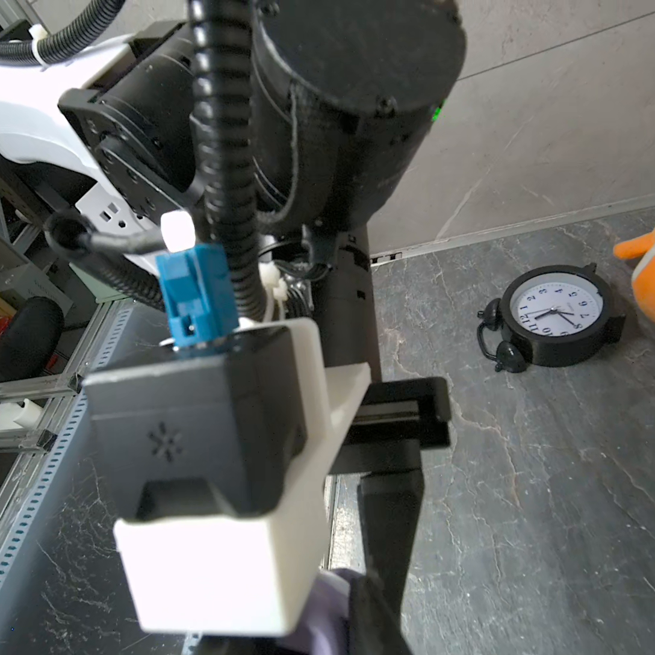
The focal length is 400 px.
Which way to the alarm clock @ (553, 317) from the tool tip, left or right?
From what I can see, right.
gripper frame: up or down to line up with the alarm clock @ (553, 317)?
Go down.
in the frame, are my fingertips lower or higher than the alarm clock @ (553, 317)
In the frame, the fingertips appear lower than the alarm clock @ (553, 317).
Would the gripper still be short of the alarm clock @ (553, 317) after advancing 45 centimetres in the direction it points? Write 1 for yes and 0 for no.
0
